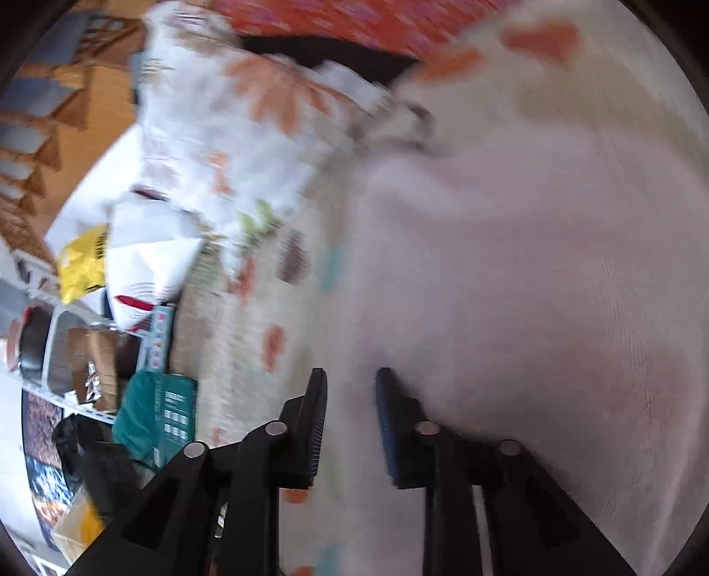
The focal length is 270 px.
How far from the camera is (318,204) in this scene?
0.314 m

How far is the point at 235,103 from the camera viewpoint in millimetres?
255

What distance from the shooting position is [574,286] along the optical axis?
85 millimetres

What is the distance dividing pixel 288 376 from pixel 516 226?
252 mm

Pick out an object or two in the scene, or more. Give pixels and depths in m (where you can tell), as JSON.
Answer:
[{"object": "garment", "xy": [531, 265], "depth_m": 0.105}, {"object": "teal box", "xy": [160, 410], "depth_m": 0.576}, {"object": "yellow bag", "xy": [84, 262]}]

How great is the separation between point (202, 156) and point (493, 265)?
0.427m

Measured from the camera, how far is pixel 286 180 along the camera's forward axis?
1.131 ft

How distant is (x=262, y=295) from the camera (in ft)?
1.305

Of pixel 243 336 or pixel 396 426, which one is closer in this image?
pixel 396 426

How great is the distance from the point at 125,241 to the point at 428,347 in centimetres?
85.4

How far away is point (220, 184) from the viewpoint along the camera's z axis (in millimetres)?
361

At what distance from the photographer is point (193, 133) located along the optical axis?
0.295 m

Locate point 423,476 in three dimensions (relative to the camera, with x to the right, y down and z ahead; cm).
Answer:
(2.1, 4.9, 6.3)

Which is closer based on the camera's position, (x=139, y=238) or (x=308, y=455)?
(x=308, y=455)

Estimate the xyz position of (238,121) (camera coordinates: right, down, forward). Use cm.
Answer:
(-14.6, -23.9, 27.4)

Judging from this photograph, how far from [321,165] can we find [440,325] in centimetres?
28.5

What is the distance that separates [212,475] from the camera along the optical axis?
59 millimetres

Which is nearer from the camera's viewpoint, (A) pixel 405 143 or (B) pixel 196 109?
(A) pixel 405 143
